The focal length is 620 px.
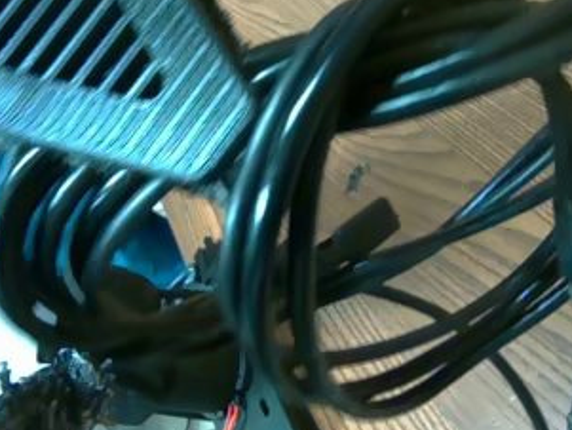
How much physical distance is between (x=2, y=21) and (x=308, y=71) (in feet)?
0.168

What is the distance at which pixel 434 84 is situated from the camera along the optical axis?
0.088 metres

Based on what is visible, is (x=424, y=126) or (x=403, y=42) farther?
(x=424, y=126)

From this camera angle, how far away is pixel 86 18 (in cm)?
9.9

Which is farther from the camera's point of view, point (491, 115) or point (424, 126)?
point (424, 126)

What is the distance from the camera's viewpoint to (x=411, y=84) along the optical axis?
8.9 centimetres

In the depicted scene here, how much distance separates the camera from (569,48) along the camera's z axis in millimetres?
88

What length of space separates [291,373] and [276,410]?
33.8 cm

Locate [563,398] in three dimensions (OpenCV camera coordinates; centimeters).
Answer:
(13.4, 8.8, 29.2)

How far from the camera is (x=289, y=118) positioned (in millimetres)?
87

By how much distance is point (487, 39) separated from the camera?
3.45 inches

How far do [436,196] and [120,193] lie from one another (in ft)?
1.034

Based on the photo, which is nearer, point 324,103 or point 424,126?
point 324,103

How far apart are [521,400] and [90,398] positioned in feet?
0.878

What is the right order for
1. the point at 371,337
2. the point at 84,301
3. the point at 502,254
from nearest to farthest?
the point at 84,301
the point at 502,254
the point at 371,337

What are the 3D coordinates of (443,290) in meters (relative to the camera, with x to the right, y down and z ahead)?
(0.096, 0.045, 0.370)

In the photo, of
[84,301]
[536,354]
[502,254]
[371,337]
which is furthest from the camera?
[371,337]

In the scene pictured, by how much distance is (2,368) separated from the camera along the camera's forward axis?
370 millimetres

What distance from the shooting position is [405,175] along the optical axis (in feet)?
1.391

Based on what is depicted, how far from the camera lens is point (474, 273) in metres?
0.355

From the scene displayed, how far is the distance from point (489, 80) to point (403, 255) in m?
0.102

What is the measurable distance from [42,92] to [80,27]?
0.012 meters

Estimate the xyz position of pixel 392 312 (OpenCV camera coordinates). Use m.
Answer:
(0.070, 0.063, 0.400)
